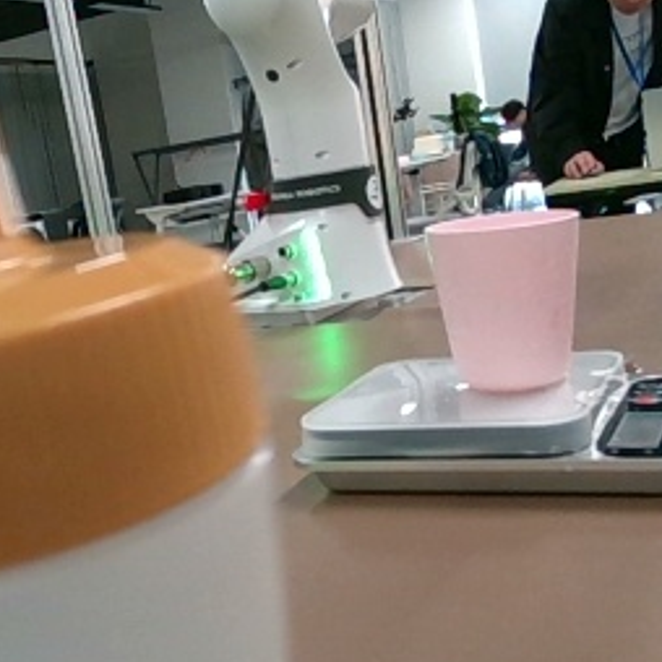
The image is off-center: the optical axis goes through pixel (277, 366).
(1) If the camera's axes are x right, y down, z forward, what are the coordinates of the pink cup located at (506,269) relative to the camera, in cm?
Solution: (10.9, -4.6, 47.9)
